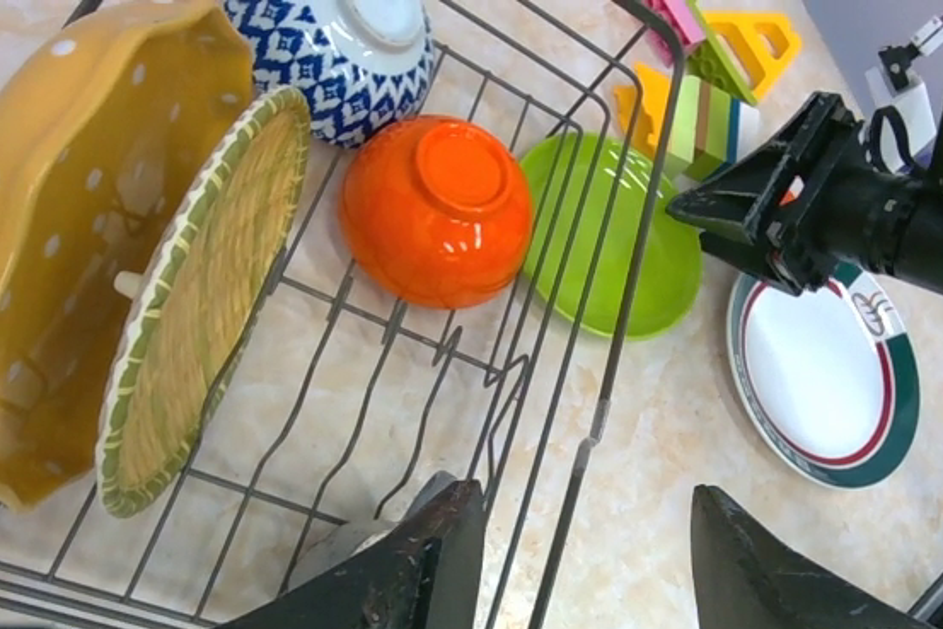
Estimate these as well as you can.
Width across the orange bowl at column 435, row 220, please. 4.0 inches.
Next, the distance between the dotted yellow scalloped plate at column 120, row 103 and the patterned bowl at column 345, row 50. 7.1 inches.
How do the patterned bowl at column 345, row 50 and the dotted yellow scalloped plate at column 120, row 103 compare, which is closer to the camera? The dotted yellow scalloped plate.
